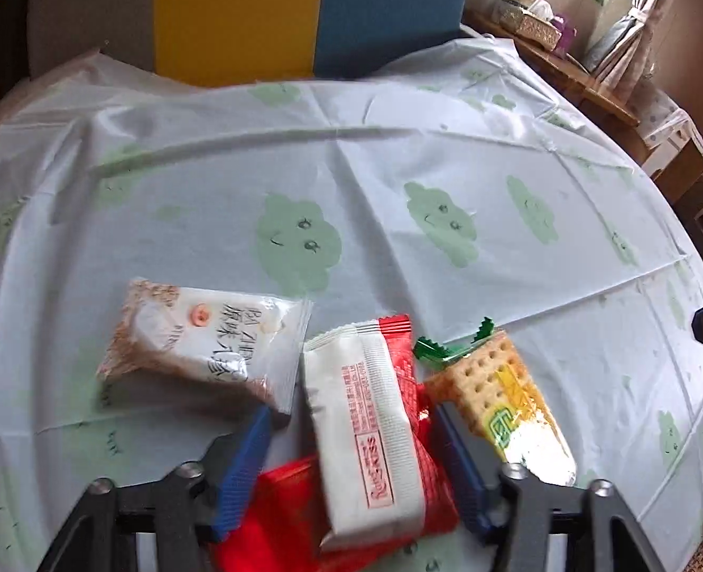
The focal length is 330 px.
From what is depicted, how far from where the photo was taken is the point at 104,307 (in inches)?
4.95

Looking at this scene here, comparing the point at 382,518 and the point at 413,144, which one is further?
the point at 413,144

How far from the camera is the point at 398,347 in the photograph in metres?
0.125

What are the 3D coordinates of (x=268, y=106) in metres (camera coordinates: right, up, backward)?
(-0.066, 0.146, -0.228)

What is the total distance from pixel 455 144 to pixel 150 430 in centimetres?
28.5

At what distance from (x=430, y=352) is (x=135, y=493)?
11.5 cm

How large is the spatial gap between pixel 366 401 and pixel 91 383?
12.3 cm

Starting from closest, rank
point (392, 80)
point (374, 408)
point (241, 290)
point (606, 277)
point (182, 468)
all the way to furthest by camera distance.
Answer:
point (182, 468), point (374, 408), point (241, 290), point (606, 277), point (392, 80)

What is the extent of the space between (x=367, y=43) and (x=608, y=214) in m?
0.665

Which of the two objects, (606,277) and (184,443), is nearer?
(184,443)

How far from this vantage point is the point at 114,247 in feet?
0.468

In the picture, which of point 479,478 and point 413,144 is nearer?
point 479,478

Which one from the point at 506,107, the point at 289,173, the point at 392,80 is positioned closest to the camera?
the point at 289,173

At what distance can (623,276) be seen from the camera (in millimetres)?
220

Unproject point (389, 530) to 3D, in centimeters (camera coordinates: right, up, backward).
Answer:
(1.2, -7.6, -8.0)

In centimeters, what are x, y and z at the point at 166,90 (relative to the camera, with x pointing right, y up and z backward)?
(-34.0, 37.5, -45.4)

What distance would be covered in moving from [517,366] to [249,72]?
2.610ft

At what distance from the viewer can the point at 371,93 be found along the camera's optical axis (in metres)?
0.269

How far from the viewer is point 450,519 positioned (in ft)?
0.296

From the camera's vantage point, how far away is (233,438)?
0.086 metres

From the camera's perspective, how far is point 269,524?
8.8 cm

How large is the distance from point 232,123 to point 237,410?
0.649 feet

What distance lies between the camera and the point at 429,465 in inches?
3.65
